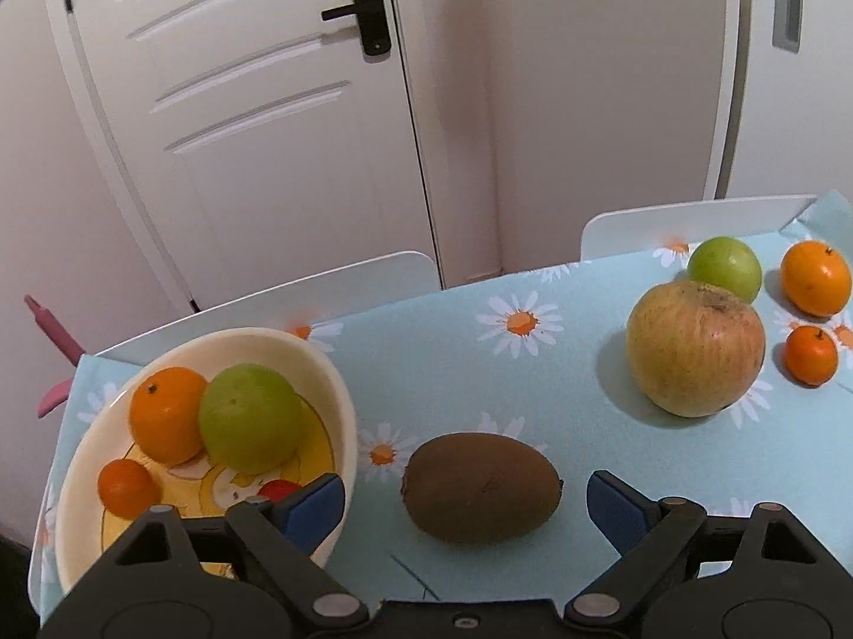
> How far should the jaws open to grab the brown kiwi seen at (471, 487)? Measure in metres. No need to be exact. Leave out the unit.
0.05
> Which is the closer of the two, the green apple seen at (723, 261) or the brown kiwi seen at (471, 487)?
brown kiwi
> real length of the brown kiwi seen at (471, 487)? Measure in metres. No need to be exact. Leave out the unit.
0.07
